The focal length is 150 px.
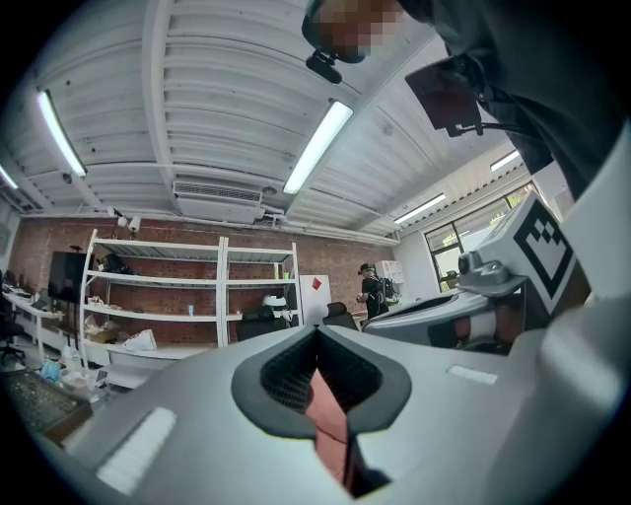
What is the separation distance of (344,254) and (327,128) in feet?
9.40

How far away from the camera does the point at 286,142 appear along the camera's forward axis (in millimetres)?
1553

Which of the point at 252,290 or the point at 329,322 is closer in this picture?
the point at 329,322

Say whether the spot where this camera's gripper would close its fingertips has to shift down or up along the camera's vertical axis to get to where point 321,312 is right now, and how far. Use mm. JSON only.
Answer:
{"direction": "down", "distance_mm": 863}

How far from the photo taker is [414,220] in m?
3.99

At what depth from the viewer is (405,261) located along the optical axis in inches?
174.54

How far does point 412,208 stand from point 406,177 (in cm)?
132.9

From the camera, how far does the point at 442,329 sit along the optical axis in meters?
0.09

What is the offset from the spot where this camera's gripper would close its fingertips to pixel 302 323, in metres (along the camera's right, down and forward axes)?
(-0.193, 0.911, 1.800)

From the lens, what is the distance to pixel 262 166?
1.84 meters

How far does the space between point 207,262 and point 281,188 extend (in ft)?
5.62

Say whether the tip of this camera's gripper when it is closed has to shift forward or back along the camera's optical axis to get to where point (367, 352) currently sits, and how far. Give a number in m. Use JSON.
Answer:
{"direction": "back", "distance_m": 0.040}

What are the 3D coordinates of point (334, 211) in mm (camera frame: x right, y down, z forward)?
(413, -887, 3202)

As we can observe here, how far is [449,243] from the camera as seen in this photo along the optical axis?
3541 mm

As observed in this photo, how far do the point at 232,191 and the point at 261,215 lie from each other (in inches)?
25.30

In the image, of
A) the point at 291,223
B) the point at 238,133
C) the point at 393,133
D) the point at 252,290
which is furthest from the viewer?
the point at 291,223

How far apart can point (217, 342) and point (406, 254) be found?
5.29 meters

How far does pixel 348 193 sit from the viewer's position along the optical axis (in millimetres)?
2641

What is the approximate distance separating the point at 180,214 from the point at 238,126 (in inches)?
69.79

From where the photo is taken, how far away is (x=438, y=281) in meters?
3.61

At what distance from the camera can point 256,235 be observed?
2719mm

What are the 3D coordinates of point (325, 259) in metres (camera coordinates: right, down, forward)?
(0.223, 0.178, 3.331)

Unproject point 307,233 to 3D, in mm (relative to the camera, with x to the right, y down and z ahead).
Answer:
(-180, -385, 3050)

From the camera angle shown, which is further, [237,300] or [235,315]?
[237,300]

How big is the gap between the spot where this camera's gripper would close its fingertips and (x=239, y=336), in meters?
1.66

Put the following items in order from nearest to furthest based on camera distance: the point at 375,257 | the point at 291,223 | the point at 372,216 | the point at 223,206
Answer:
1. the point at 223,206
2. the point at 291,223
3. the point at 372,216
4. the point at 375,257

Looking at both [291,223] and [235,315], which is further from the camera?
[291,223]
